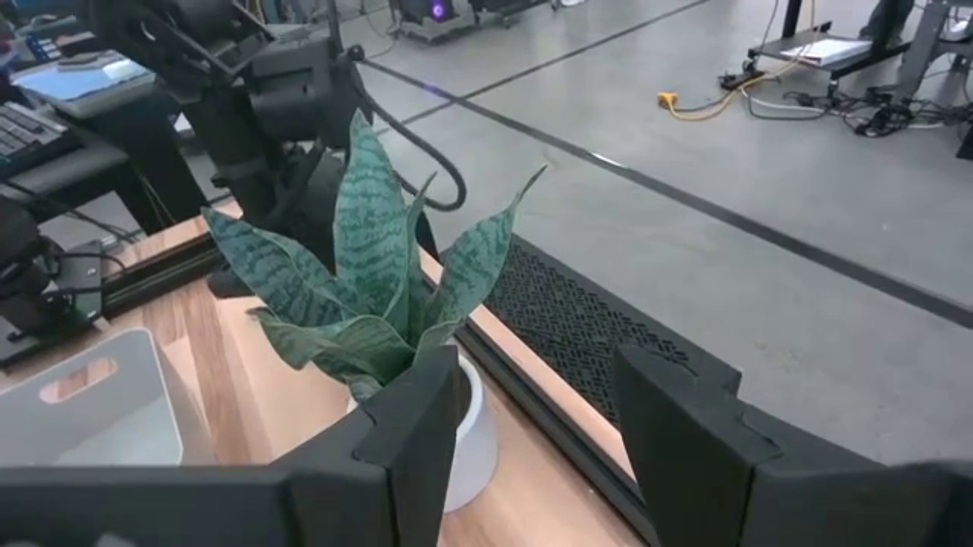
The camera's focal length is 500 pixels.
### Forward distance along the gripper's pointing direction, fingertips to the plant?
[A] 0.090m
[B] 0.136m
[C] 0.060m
A

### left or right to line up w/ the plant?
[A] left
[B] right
A

